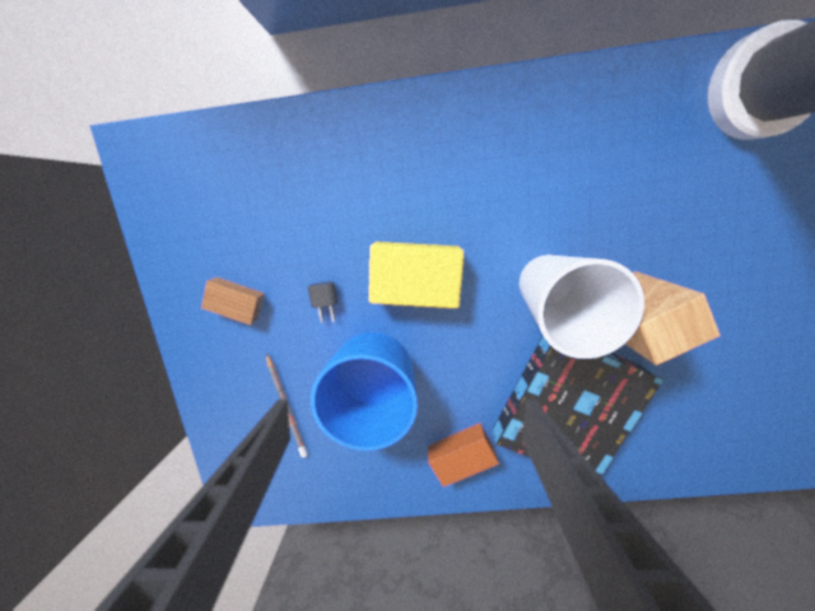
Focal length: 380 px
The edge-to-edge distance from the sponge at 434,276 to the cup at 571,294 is 62 mm.
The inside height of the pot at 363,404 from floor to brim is 73 mm.
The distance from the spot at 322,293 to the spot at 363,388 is 122 mm.
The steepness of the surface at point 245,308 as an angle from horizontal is 0°.
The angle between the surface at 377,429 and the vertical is 4°.
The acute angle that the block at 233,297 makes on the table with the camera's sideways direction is 19°.
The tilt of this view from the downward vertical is 16°.
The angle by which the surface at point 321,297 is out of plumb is 90°.
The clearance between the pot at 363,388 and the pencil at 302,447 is 64 mm.
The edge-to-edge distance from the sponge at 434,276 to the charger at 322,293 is 39 mm.
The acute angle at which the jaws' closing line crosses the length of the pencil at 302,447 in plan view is 76°.
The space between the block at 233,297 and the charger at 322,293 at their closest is 52 mm.
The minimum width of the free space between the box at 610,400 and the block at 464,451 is 8 mm.
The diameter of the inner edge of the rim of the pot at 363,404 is 94 mm.
